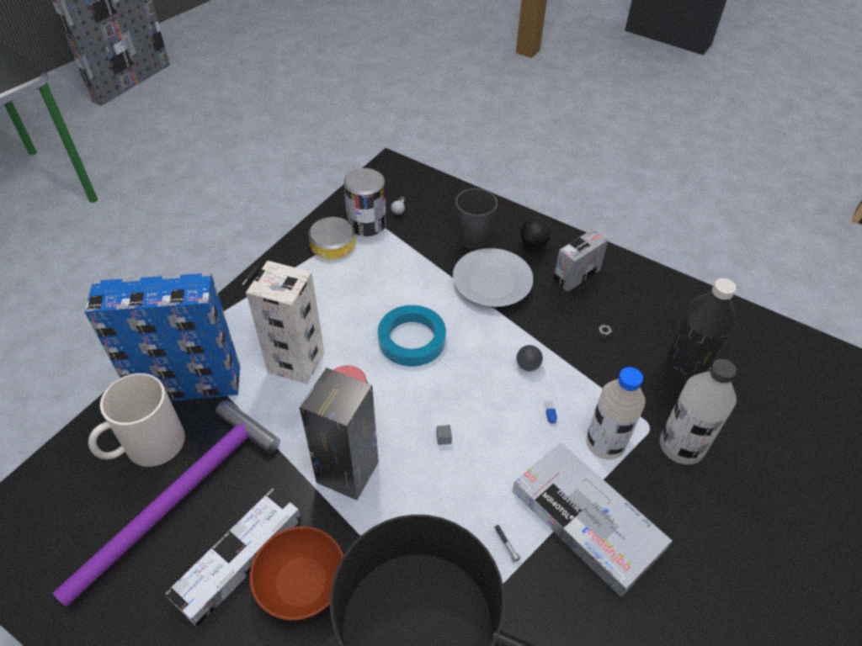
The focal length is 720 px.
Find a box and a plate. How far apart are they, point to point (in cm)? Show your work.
Box: pixel (231, 558), depth ~ 93.3 cm
Plate: pixel (492, 277), depth ~ 130.4 cm
Difference in the image plane ~ 53.5 cm
Depth difference = 130.4 - 93.3 = 37.1 cm
Straight-line distance = sqrt(difference in the image plane**2 + depth difference**2) = sqrt(53.5**2 + 37.1**2) = 65.1 cm
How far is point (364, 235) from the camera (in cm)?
136.3
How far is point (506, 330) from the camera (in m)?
1.229
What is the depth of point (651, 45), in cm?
309.3
